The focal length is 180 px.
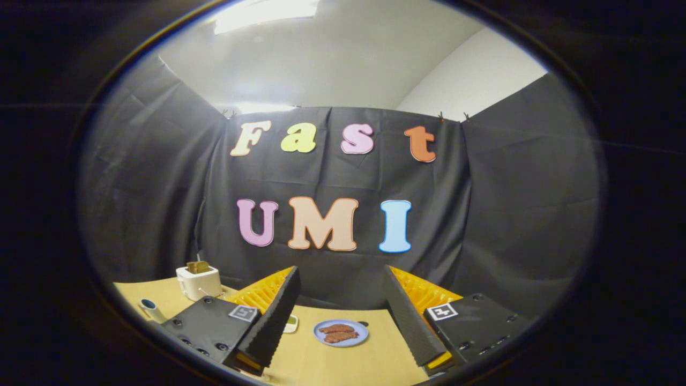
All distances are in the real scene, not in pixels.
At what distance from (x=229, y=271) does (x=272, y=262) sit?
1.294 ft

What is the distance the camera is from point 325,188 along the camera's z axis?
3.109ft

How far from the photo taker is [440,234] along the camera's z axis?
33.07 inches

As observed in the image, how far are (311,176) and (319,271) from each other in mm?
599

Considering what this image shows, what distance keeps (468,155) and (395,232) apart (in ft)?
2.469

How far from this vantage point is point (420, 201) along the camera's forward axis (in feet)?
2.923

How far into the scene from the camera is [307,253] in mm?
882

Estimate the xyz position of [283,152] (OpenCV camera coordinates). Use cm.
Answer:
(-40.3, -34.4, 102.7)

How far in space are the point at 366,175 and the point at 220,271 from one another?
1259 millimetres

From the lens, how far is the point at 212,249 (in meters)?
0.932

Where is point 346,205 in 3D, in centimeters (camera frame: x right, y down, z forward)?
(-0.5, 3.0, 90.9)

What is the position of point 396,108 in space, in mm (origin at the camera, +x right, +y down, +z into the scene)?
(730, -1572, 2217)

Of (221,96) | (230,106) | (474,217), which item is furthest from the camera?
(230,106)

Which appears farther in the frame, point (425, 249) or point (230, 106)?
point (230, 106)

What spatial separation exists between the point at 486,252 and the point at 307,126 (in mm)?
1375

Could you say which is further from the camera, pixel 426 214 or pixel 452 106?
pixel 452 106

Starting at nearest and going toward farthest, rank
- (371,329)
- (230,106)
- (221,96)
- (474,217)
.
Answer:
(371,329)
(474,217)
(221,96)
(230,106)

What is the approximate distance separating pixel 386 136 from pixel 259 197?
34.54 inches

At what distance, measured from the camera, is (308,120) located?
1080 mm

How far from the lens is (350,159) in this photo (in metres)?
0.975

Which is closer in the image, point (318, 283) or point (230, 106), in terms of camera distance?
point (318, 283)

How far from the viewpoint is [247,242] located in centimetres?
93.0

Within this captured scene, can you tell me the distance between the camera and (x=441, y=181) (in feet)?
2.944
